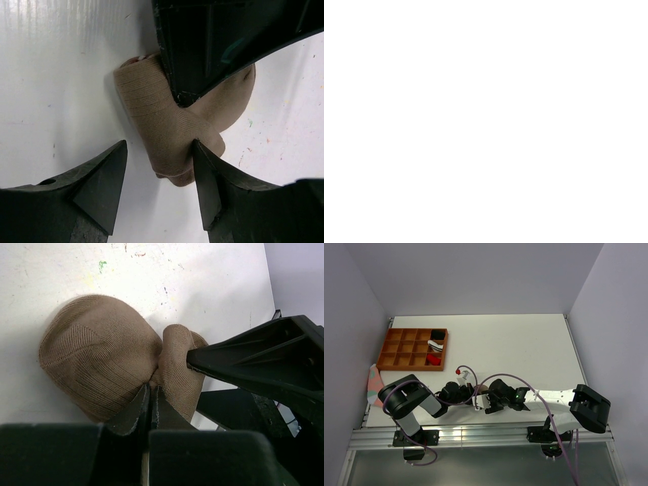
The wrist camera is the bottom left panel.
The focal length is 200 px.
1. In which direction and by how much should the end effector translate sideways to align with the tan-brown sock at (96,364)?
It comes to 0.032 meters left.
